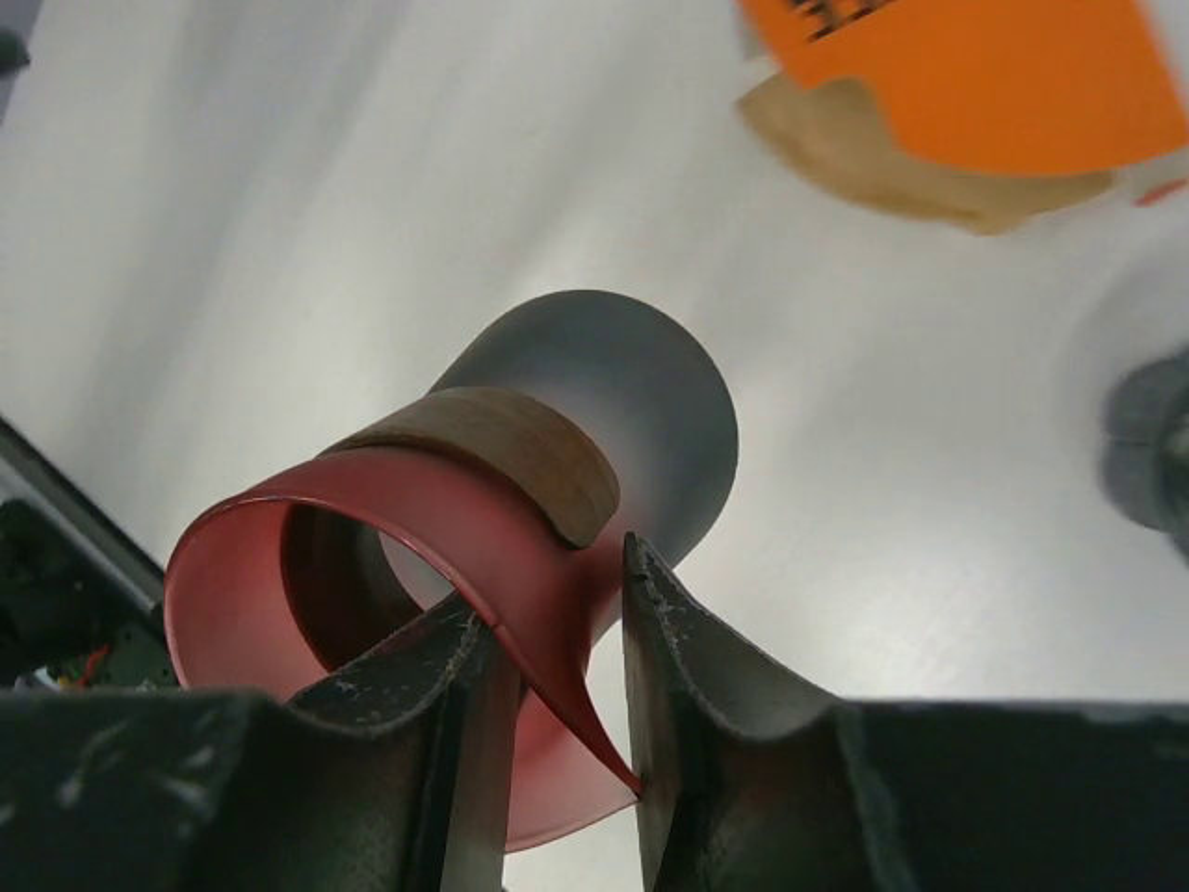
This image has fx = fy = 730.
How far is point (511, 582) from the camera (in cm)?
11.0
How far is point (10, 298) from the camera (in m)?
0.532
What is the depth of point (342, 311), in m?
0.442
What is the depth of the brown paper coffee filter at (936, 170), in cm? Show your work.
Physical size ≈ 15.1 cm
Opposite edges: (739, 100), (1050, 211)
Apparent size = sqrt((1050 - 739)^2 + (211 - 100)^2) = 330 px
Depth = focal length * physical size / apparent size = 730 * 15.1 / 330 = 33.4 cm
